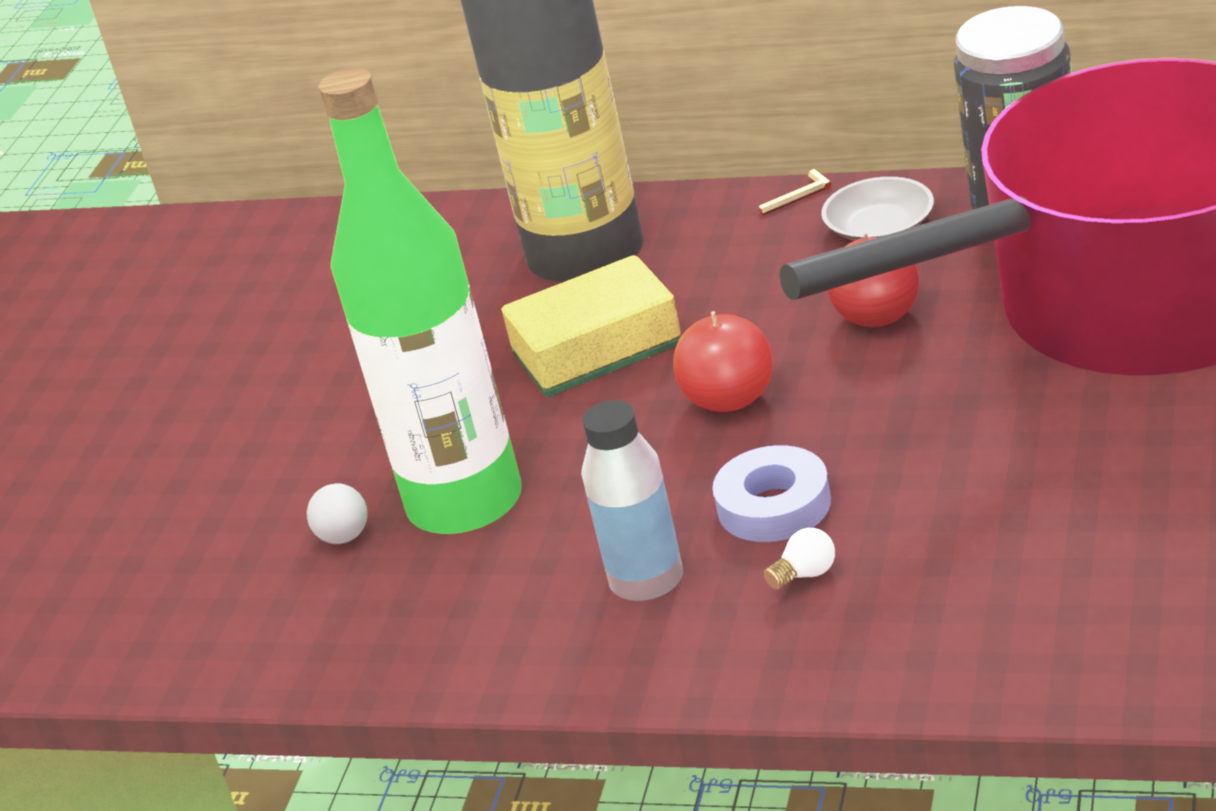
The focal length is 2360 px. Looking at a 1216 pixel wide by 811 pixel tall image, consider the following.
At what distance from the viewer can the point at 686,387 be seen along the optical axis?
150.7 cm

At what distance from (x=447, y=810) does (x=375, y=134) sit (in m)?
1.378

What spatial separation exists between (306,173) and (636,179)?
0.318 metres

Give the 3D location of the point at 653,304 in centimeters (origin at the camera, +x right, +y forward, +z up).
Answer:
(3.0, 157.4, 6.7)

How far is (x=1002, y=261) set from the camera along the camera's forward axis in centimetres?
151.3

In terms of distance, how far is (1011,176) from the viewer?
156.1 centimetres

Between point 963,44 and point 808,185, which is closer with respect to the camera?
point 963,44

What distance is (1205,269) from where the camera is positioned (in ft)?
4.674

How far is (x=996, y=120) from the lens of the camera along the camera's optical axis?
1533 mm

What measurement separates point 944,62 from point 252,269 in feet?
2.023

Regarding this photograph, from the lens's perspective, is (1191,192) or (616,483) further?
(1191,192)

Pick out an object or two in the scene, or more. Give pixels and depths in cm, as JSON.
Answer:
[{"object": "bulb", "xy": [802, 557], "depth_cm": 136.1}]

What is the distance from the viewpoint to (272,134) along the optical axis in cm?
219.4

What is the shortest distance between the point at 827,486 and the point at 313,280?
50.7 centimetres

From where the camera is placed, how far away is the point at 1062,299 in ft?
4.813

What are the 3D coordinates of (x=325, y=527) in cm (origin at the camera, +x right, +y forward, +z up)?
(-17.6, 146.9, -7.6)

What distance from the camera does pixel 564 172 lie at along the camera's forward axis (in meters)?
1.637
